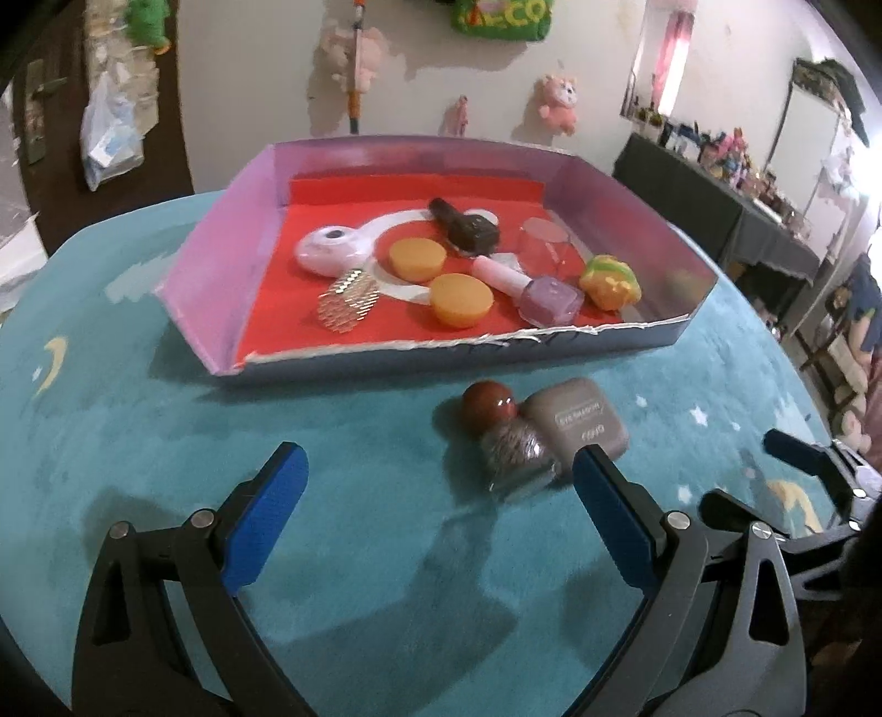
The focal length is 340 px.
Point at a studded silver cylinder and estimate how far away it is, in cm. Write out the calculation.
Position in the image: (353, 294)
Opposite edges: (323, 325), (372, 277)
Size in the image = √((372 - 323)² + (325 - 277)²) = 69 px
Physical size ≈ 3.8 cm
Distance from the camera = focal length · physical size / size in the image = 340 · 3.8 / 69 = 18.7 cm
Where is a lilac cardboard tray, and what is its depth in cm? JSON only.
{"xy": [213, 282], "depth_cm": 15.0}
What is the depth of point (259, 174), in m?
0.22
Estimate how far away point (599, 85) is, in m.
0.93
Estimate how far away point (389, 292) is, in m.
0.21
